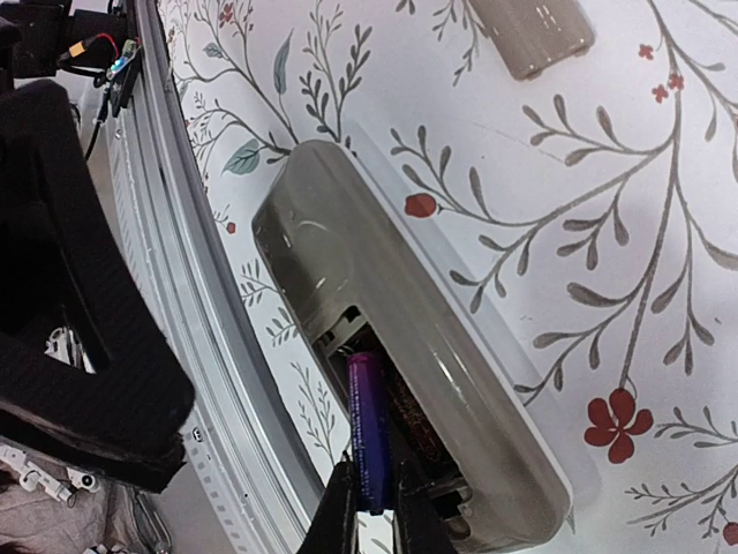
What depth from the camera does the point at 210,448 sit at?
0.22 m

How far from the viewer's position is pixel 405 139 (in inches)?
4.30

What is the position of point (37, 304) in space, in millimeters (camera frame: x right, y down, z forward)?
(-96, 9, 85)

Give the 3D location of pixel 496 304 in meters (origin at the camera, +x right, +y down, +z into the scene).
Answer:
(0.032, 0.008, 0.096)

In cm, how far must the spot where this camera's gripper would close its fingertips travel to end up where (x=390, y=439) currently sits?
1.1

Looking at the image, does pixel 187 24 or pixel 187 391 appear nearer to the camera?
pixel 187 391

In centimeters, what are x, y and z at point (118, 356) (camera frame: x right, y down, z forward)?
(-4.2, 1.4, 5.6)

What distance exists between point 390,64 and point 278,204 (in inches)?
2.18

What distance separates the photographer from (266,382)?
184mm

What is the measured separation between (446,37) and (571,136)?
0.05 m

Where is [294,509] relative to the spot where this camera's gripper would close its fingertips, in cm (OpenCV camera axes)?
(-3.9, 6.4, 7.5)

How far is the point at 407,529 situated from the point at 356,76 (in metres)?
0.13

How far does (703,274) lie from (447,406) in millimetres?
64

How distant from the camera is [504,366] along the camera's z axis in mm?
96

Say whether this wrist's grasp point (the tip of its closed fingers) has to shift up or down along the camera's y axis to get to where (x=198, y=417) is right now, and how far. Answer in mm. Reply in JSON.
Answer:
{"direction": "down", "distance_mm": 39}

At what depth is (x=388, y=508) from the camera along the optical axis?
84mm

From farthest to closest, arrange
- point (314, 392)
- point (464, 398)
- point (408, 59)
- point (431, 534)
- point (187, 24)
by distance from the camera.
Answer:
1. point (187, 24)
2. point (314, 392)
3. point (408, 59)
4. point (464, 398)
5. point (431, 534)

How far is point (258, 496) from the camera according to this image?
0.19 m

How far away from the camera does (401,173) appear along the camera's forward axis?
0.366 ft

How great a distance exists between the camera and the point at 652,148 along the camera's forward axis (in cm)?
6.7

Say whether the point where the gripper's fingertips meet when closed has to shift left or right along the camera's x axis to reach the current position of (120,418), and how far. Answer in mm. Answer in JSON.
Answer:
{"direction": "left", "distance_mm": 41}

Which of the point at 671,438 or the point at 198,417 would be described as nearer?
the point at 671,438

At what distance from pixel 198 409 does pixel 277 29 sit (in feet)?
0.70

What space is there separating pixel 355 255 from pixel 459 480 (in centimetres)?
6.0

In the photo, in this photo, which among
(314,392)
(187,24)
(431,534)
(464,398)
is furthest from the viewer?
(187,24)

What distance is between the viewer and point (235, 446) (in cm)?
20.3
